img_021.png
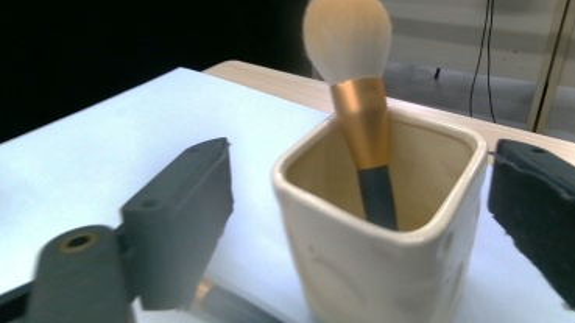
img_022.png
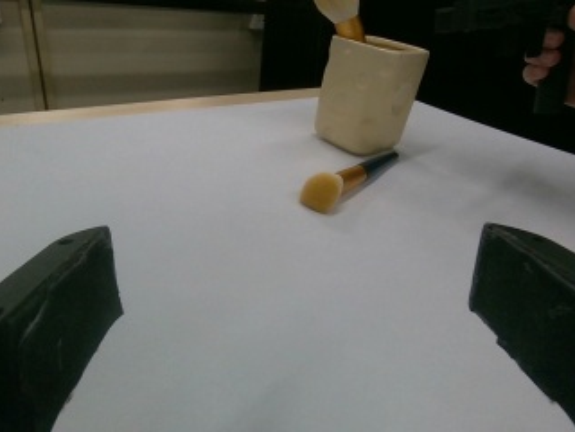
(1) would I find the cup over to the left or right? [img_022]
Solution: right
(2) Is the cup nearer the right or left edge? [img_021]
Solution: right
